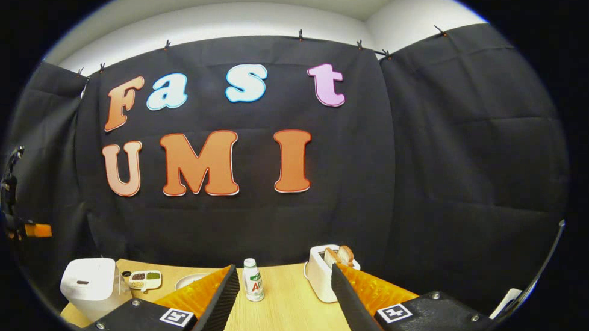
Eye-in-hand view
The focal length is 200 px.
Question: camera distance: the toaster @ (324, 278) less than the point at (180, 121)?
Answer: yes

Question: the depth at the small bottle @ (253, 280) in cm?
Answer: 47.2

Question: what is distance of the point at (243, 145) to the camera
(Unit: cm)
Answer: 80.6

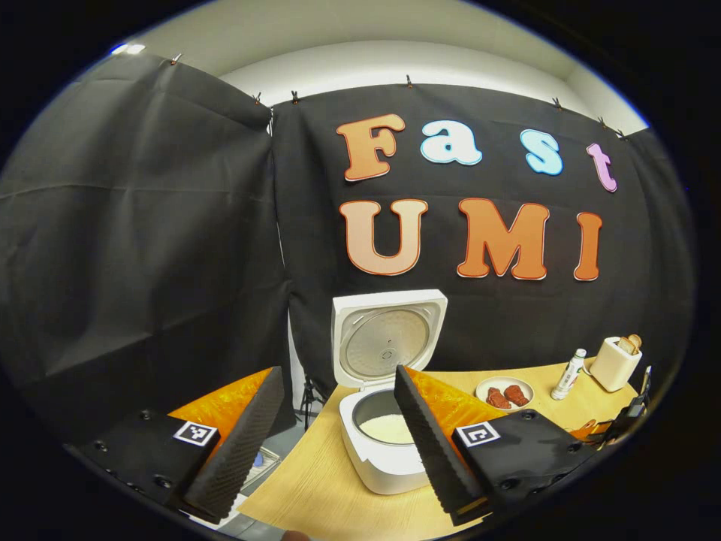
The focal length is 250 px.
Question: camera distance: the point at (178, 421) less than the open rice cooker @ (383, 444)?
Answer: yes

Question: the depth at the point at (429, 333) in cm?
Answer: 49.9

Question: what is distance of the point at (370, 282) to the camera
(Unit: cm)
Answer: 88.0

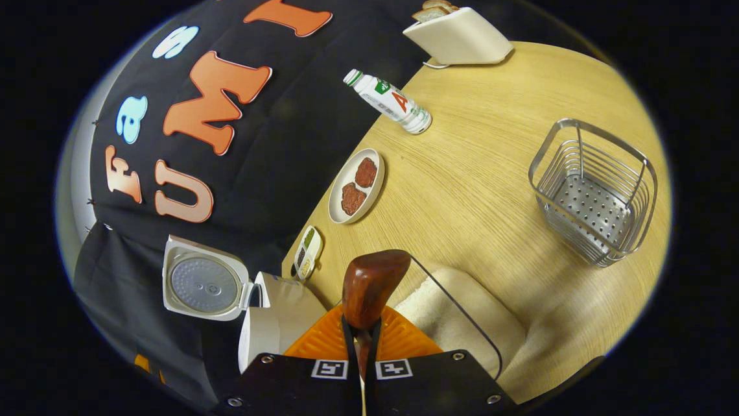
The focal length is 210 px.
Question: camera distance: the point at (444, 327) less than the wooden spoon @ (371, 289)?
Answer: no

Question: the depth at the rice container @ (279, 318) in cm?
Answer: 25.5

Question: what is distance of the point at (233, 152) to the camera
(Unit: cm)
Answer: 56.8

